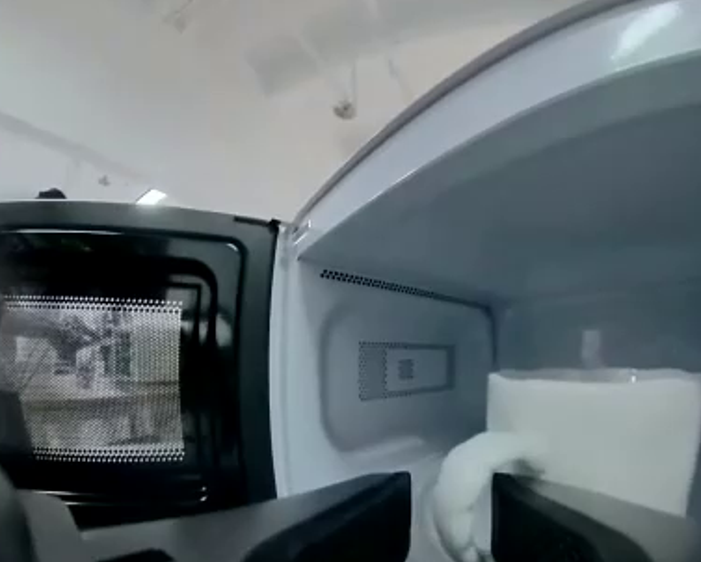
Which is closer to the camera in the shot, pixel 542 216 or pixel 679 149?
pixel 679 149

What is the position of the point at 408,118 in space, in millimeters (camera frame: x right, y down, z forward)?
(20, -70, 115)

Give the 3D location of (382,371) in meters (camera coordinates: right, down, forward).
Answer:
(0.027, 0.085, 0.258)

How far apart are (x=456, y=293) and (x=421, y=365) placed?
8.8 centimetres

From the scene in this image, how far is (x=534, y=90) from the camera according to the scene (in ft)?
0.21

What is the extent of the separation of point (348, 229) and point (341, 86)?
10.711ft

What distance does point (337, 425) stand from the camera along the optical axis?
0.701 ft

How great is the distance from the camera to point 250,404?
7.42 inches

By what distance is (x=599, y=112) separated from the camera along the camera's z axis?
2.13 inches

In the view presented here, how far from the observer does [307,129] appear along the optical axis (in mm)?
3378

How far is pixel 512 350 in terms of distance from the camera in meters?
0.30

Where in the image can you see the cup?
(597, 438)

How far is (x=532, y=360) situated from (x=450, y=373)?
0.10m

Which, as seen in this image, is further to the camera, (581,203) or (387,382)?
(387,382)

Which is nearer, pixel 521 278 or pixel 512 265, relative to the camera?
pixel 512 265

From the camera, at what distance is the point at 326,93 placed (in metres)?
2.87

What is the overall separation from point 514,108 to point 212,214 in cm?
19.8

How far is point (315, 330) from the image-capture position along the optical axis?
0.704 feet
